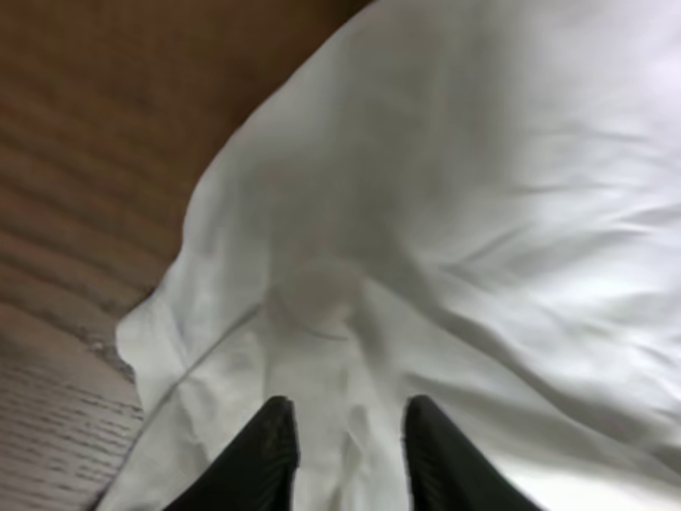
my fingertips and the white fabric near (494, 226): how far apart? 10 centimeters
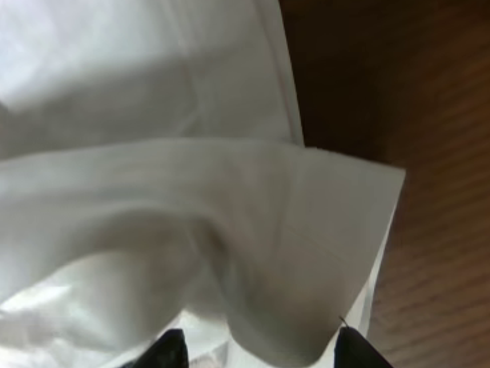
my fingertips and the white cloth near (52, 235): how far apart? 8 centimeters
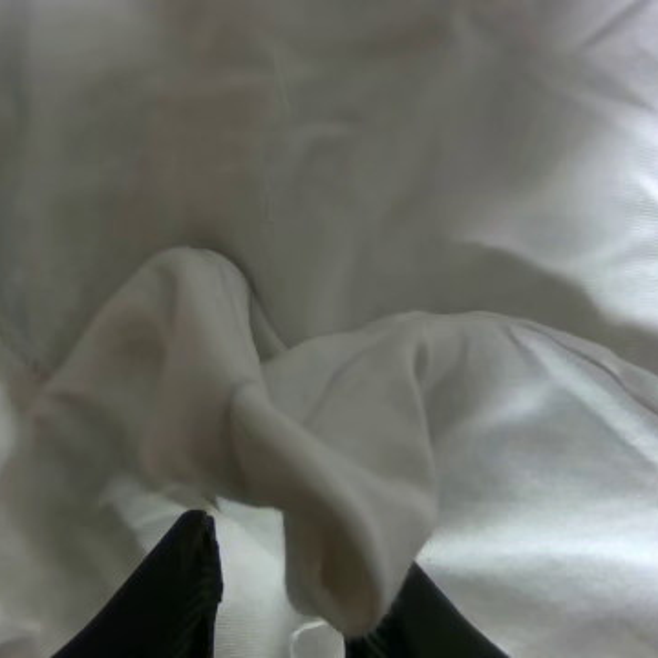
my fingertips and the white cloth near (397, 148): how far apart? 7 centimeters
